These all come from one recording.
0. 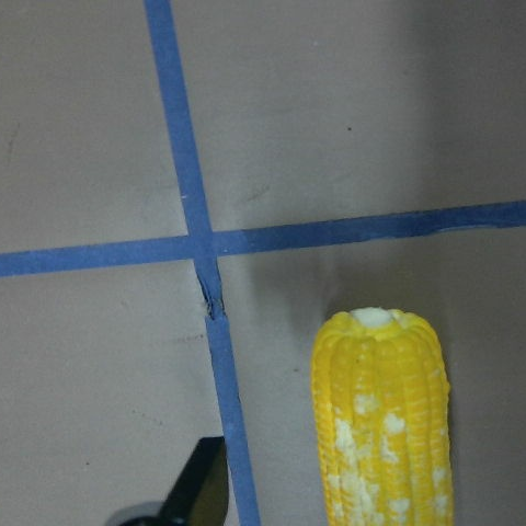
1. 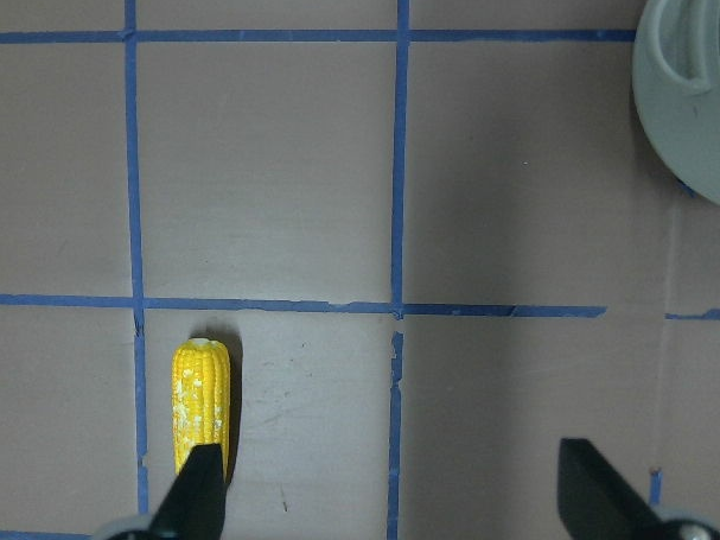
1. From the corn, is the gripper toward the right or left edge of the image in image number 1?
right
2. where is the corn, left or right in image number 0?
right
